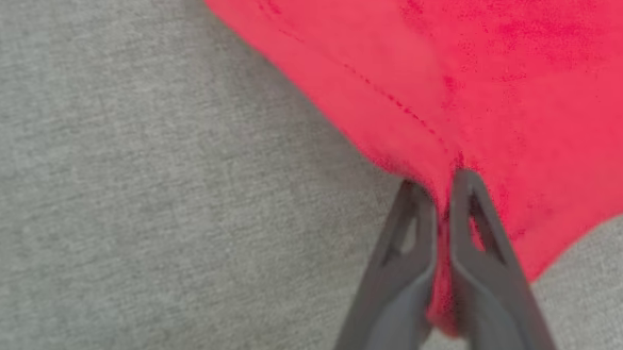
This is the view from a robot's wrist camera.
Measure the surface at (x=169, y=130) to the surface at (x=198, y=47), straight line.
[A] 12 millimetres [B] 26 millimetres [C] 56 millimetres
B
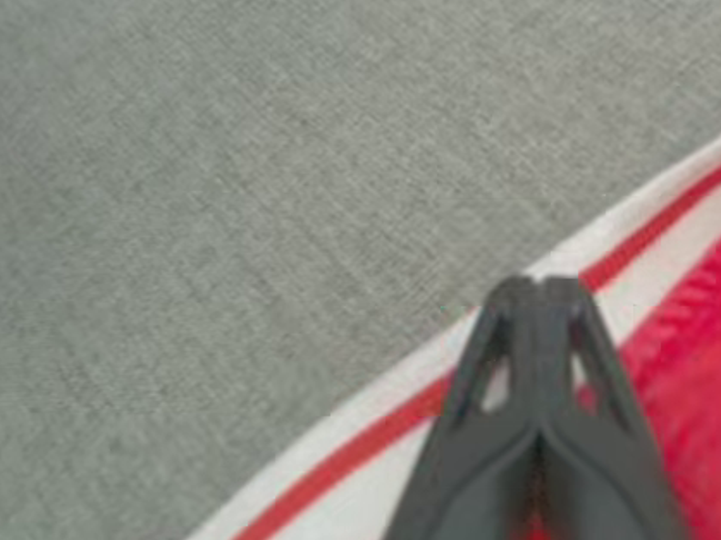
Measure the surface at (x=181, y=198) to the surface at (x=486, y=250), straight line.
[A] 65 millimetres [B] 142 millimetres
A
